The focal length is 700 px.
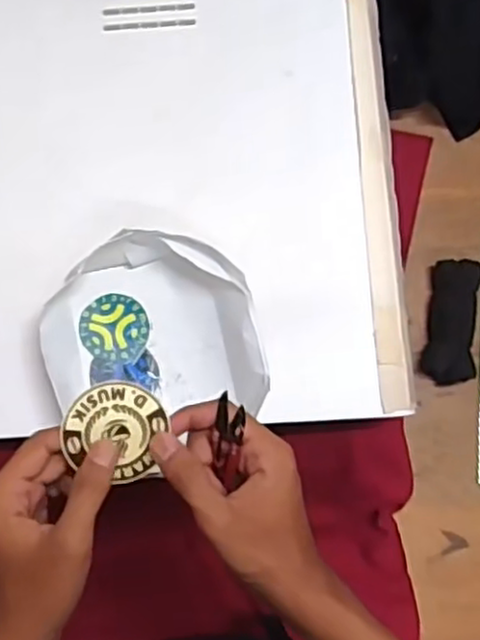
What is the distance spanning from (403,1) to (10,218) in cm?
49.8

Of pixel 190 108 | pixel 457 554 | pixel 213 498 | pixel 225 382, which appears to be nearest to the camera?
pixel 213 498

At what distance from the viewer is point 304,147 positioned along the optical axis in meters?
0.636

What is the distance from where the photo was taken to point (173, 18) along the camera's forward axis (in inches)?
25.15

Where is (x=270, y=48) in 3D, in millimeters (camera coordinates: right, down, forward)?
(23, -239, 646)

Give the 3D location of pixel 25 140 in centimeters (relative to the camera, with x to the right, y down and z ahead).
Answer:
(-18.9, -15.7, 59.9)

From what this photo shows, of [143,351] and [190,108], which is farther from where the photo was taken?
[190,108]

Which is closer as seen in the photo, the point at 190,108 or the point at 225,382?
the point at 225,382

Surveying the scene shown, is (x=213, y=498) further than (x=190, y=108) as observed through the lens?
No

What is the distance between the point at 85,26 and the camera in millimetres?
625

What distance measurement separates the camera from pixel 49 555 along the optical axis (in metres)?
0.377

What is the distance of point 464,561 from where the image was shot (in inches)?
28.77

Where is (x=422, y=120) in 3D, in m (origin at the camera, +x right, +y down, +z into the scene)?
(0.195, -0.217, 0.822)

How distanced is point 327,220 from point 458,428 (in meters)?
0.291

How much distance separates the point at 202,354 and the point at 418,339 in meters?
0.292

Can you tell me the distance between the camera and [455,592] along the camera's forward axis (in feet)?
2.370

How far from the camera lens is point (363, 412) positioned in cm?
58.7

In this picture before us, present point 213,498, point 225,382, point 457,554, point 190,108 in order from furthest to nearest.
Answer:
point 457,554, point 190,108, point 225,382, point 213,498

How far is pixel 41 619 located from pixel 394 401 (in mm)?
339

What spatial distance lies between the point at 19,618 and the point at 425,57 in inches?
27.03

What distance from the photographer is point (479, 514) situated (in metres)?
0.743

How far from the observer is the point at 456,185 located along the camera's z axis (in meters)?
0.818
